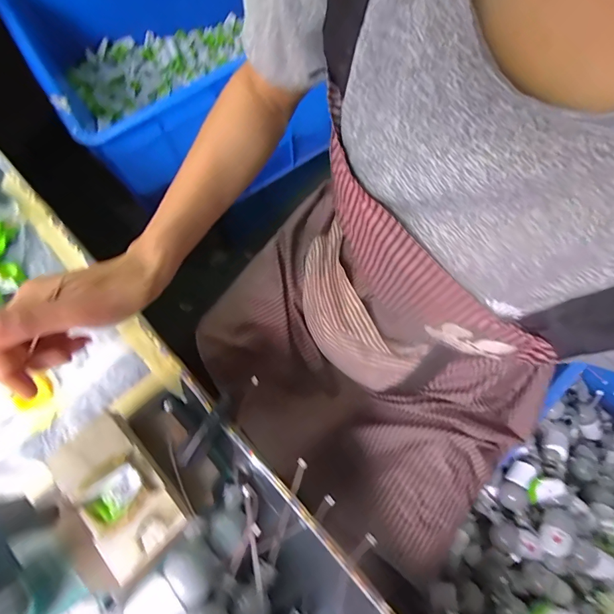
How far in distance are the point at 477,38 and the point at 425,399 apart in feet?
1.244

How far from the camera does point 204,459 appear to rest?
32.8cm

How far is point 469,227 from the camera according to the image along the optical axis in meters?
0.219

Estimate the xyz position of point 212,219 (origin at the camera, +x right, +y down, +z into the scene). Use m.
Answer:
(-0.090, -0.084, 0.365)

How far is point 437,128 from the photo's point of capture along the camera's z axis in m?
0.205

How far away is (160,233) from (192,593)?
0.268 m

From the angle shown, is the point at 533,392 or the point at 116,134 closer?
the point at 533,392

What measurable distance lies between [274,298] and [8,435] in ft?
1.048

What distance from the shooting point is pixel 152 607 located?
262 millimetres

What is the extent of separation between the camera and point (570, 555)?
0.450m

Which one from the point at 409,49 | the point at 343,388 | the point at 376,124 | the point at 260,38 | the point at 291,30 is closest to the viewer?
the point at 409,49

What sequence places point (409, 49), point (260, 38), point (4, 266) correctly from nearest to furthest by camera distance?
point (409, 49)
point (260, 38)
point (4, 266)

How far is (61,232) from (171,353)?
0.611 feet

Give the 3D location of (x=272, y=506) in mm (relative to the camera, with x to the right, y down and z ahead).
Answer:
(-31, 175, 338)

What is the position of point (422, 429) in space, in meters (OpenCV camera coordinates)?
(0.133, 0.141, 0.442)

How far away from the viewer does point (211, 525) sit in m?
0.308

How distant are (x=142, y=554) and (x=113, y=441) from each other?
0.086 metres

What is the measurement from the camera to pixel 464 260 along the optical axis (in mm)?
224

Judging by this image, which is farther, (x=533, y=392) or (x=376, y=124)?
(x=533, y=392)

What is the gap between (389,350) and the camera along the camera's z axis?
429 millimetres

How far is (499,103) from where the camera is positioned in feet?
0.580

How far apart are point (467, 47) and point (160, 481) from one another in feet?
1.114

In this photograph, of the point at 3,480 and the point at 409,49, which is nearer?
the point at 409,49
